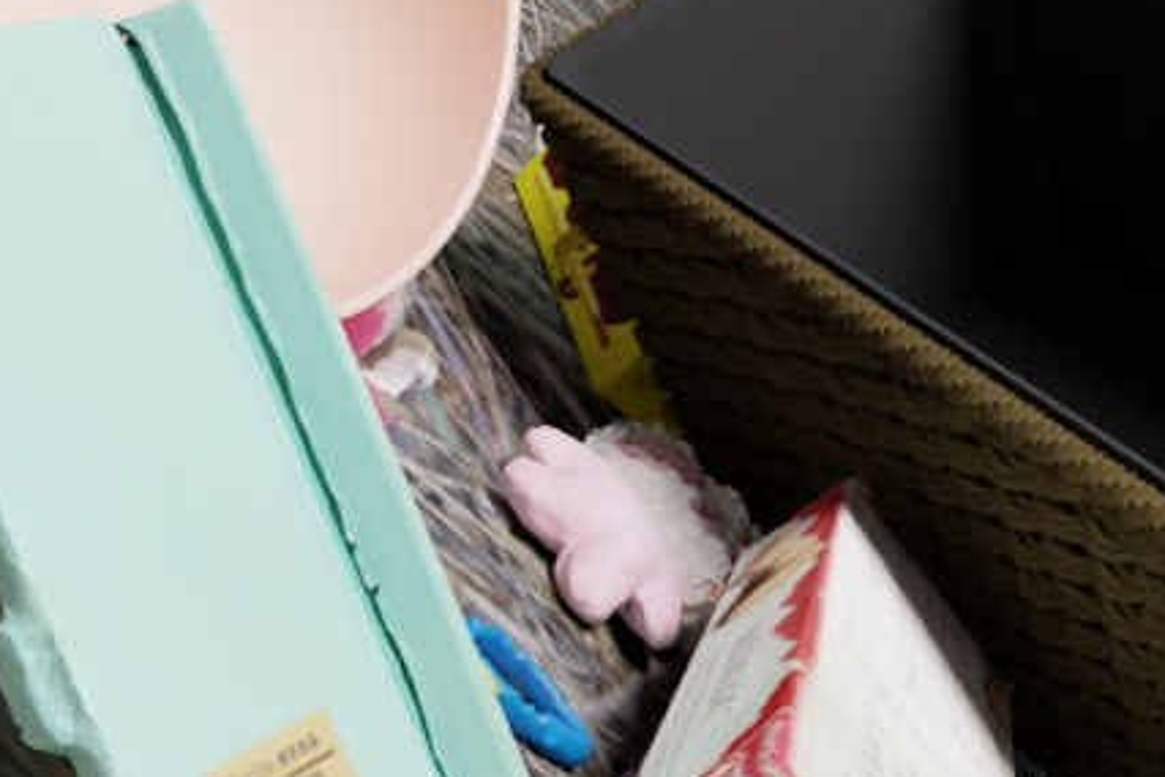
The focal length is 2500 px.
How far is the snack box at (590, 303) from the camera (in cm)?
88.2
